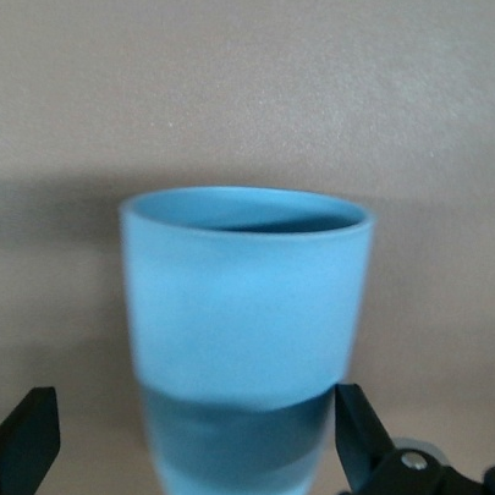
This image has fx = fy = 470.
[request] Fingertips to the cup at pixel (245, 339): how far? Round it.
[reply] Around 2 in, I'd say.
